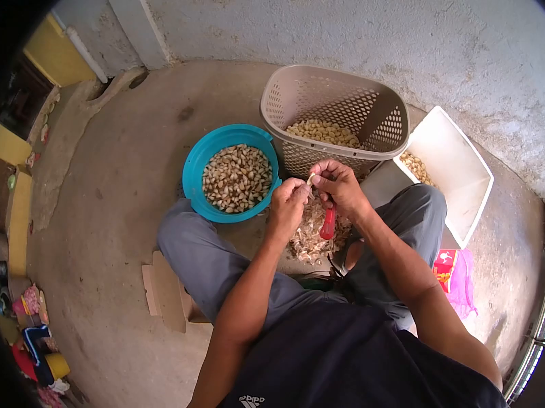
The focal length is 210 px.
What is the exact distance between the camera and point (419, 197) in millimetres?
399

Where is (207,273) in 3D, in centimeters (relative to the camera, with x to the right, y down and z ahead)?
(-13.5, 14.0, 39.6)

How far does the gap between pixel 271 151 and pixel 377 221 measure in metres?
0.55

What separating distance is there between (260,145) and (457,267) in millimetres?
974

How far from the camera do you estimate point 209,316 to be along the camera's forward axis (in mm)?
406

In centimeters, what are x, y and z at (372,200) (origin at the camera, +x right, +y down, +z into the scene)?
(40.2, -1.6, 77.2)

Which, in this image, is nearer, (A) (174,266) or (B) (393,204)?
(A) (174,266)

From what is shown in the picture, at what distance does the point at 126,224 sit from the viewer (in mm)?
991

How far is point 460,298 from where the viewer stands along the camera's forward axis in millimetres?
521

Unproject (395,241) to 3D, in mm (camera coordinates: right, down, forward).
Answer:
(239, 72, 354)

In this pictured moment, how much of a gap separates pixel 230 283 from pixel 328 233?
0.819ft

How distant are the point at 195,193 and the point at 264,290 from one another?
0.54m

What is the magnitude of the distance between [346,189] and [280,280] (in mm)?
262

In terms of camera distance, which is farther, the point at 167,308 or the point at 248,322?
the point at 167,308

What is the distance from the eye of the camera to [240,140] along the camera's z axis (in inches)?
34.59

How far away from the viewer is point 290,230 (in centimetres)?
38.2

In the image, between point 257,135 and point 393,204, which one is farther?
point 257,135

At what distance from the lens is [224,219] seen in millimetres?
733

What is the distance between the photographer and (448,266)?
53.7 centimetres

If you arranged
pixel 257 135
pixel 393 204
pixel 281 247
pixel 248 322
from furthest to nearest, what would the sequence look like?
pixel 257 135
pixel 393 204
pixel 281 247
pixel 248 322

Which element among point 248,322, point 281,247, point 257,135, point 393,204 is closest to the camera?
point 248,322

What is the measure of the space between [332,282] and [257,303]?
23.2 centimetres

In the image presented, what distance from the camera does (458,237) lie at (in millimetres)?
464
